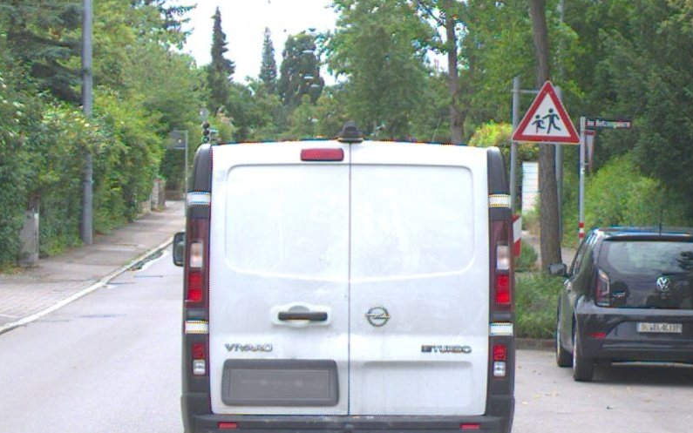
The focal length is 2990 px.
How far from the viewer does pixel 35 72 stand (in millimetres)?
60059

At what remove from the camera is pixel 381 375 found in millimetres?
15673

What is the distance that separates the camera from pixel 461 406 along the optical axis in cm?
1568

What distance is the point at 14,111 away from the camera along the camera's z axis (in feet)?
181

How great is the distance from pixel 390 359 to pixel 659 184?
49.3 metres

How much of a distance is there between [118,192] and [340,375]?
5834 cm

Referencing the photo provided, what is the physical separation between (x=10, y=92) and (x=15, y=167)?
2.00 metres

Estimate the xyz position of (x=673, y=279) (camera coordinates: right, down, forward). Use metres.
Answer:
(3.05, 0.58, 27.85)

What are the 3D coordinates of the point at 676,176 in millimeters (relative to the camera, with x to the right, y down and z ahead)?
(6933, -839, 62780)

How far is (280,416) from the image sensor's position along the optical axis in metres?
15.7

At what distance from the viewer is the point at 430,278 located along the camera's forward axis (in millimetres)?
15700

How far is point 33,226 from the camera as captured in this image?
5682 cm

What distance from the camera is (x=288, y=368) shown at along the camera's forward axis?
1566cm

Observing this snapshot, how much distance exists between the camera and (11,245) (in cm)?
5625

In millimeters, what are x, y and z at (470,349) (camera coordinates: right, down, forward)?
(649, 696, 15659)
